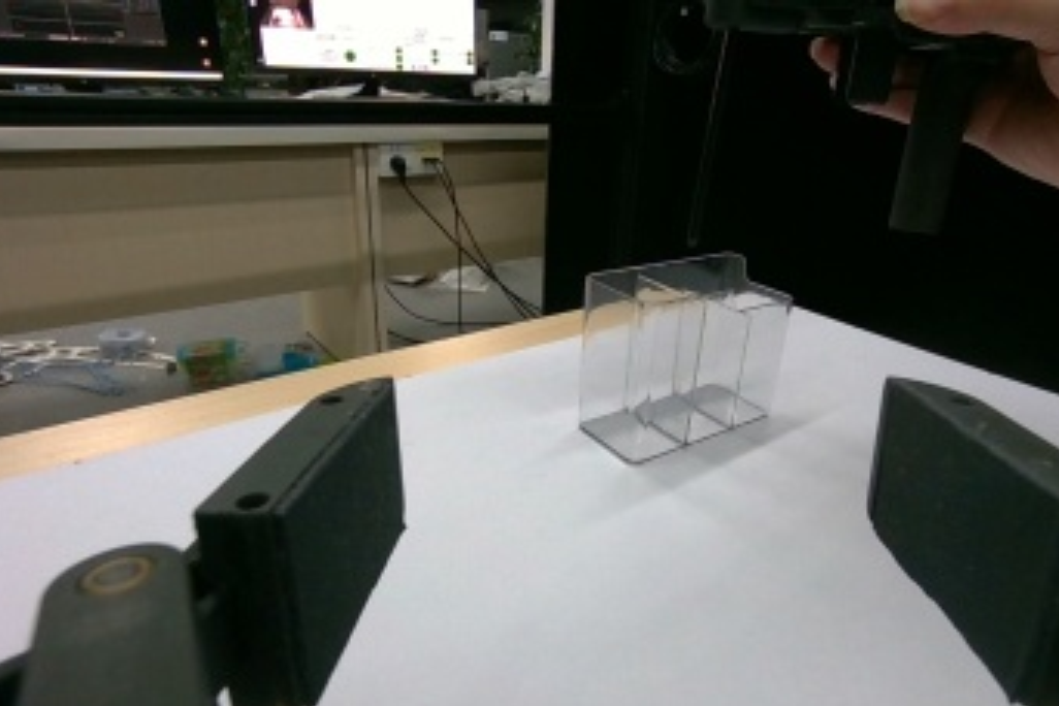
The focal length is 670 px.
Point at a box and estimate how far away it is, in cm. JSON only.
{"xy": [682, 354], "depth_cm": 38.7}
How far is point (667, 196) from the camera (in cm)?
144.9
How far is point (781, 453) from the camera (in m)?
0.423
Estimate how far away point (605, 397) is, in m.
0.409
